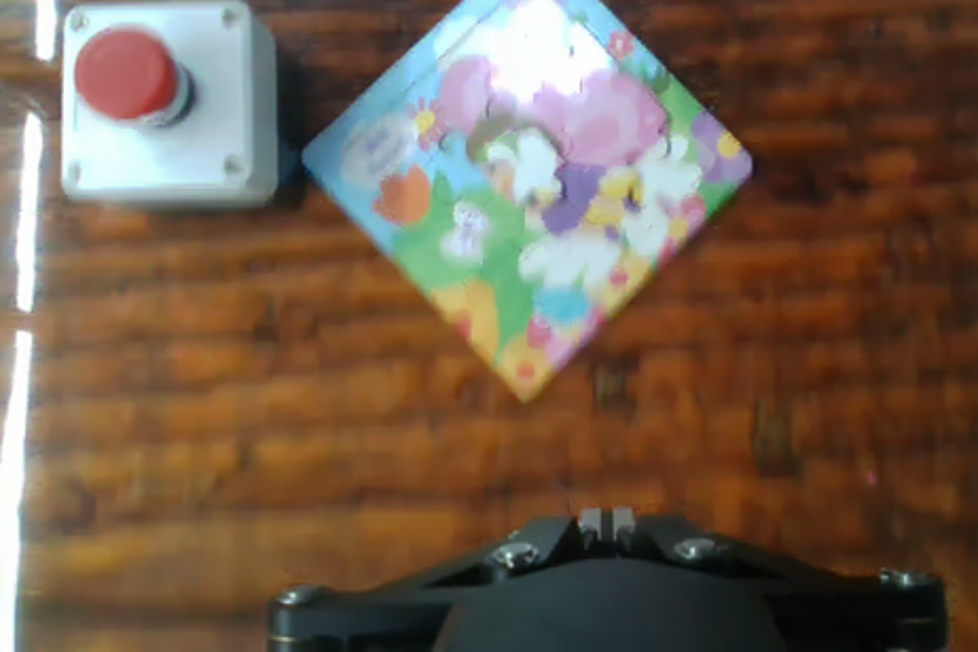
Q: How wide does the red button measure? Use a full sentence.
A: A grasp on the red button requires a jaw opening of about 34 millimeters.
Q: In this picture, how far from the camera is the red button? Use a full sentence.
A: The depth of the red button is 341 millimeters.
